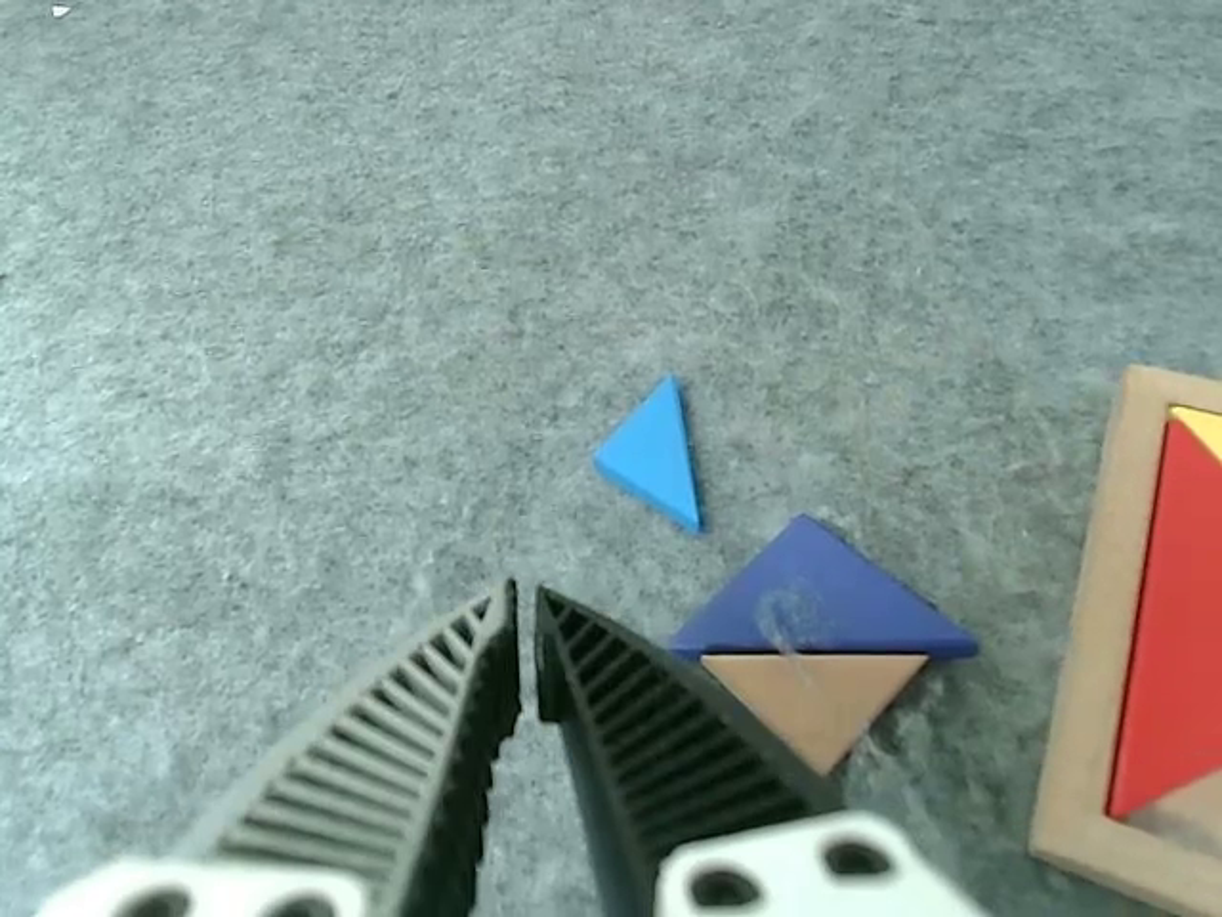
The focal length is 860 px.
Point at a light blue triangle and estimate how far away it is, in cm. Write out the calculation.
Pixel: (653, 461)
Edge pixels: (597, 468), (692, 452)
Size in the image = sqrt((692 - 597)^2 + (468 - 452)^2) = 96 px
Real size: about 2.5 cm
Distance from the camera = focal length * real size / size in the image = 860 * 2.5 / 96 = 22.4 cm
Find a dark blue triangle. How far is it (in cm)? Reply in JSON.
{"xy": [821, 602], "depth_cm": 18.8}
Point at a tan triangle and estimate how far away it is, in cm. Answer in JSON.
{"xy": [820, 698], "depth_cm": 17.7}
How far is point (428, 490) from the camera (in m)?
0.227
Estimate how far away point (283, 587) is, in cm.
22.1
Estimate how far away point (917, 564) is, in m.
0.201
